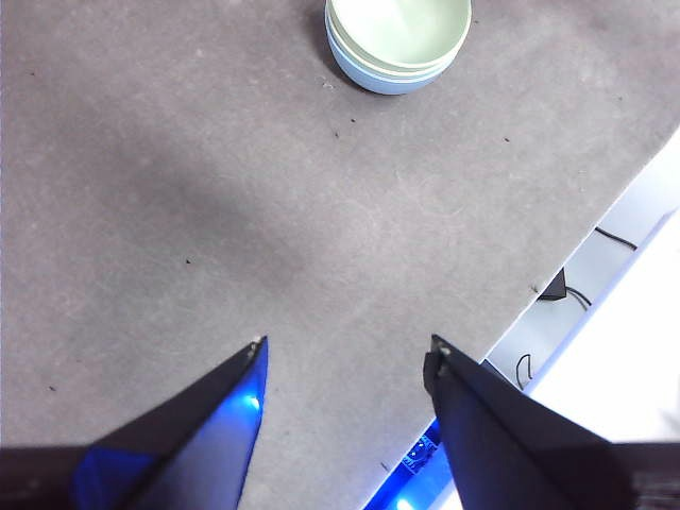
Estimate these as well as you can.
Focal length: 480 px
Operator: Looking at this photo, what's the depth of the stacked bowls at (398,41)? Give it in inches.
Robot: 20.4 in.
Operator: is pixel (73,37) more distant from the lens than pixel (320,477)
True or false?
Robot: True.
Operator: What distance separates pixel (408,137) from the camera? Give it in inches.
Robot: 19.8 in.
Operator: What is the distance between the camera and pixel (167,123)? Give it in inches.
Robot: 18.5 in.
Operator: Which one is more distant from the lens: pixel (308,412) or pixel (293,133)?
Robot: Pixel (293,133).
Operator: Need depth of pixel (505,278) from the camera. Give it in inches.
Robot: 18.7 in.
